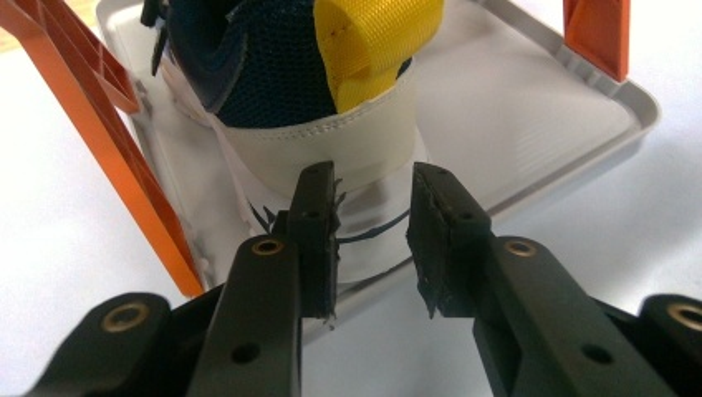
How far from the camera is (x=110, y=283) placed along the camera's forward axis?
148 millimetres

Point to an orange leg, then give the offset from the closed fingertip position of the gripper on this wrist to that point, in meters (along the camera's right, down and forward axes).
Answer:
[106, 141], offset (-0.078, -0.012, -0.001)

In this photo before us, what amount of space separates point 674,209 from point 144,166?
22.7cm

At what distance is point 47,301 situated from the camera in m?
0.144

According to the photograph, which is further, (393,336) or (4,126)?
(4,126)

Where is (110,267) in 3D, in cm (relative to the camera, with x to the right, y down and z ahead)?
(-10.2, 2.9, 15.2)

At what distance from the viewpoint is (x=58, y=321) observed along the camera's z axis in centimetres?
14.0

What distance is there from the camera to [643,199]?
0.548 feet

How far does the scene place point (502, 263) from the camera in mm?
68

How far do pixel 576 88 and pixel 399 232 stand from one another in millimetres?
154

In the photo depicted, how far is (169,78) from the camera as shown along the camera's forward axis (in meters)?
0.195

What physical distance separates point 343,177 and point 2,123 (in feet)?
0.686

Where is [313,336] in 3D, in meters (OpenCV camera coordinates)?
(-0.014, 0.053, 0.137)

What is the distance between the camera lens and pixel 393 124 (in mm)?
97

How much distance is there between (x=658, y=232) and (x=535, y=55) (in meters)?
0.119

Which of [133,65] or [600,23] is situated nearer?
[600,23]

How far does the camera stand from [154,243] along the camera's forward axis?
0.123m

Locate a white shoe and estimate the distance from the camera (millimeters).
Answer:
[323,91], 91 millimeters

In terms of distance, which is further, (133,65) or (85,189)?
(133,65)
